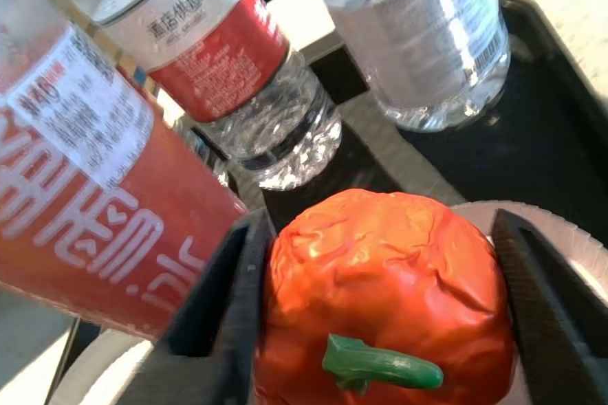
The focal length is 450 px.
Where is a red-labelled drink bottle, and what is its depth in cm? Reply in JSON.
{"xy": [41, 195], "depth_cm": 10.5}
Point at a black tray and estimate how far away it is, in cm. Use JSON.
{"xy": [592, 127], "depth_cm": 17.4}
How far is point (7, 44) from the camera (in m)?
0.10
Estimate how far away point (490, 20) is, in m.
0.19
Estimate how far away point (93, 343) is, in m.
0.27
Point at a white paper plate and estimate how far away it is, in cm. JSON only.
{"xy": [592, 265], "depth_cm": 15.0}
